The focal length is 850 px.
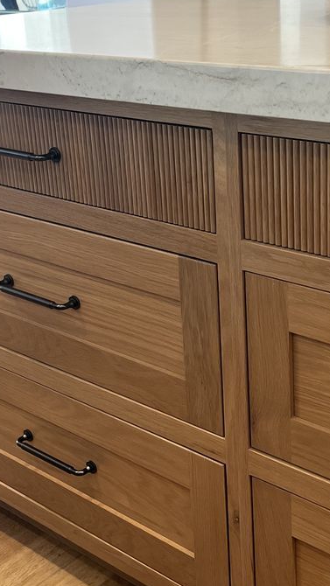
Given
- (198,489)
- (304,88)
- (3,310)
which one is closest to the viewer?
(304,88)

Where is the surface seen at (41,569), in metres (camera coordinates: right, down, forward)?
(-0.21, 0.47, 1.48)

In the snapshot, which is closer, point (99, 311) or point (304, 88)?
point (304, 88)

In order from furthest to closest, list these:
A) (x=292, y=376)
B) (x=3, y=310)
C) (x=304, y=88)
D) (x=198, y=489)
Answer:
(x=3, y=310) → (x=198, y=489) → (x=292, y=376) → (x=304, y=88)

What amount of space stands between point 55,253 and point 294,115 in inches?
19.3

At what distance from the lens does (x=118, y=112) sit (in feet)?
3.29

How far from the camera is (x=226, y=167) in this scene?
0.92 metres

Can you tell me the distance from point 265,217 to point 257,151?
2.8 inches

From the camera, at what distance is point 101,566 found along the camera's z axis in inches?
57.6

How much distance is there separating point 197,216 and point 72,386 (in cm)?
41

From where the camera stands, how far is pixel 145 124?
0.98m

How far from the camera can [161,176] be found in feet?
3.25

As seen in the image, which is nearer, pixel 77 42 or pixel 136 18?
pixel 77 42

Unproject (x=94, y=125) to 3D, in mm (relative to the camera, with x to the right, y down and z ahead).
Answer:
(-87, -208, 1043)

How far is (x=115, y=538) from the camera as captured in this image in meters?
1.31

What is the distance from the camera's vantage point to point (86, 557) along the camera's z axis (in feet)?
4.90

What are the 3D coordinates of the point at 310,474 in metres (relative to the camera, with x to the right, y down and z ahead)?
(0.17, 0.21, 0.98)

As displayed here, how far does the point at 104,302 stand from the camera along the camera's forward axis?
1.15 metres

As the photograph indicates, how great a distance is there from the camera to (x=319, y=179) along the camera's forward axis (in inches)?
33.1

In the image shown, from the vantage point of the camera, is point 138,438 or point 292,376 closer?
point 292,376

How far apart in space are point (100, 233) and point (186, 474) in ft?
1.11

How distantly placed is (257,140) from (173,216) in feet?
0.54

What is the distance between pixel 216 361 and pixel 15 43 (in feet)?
1.69
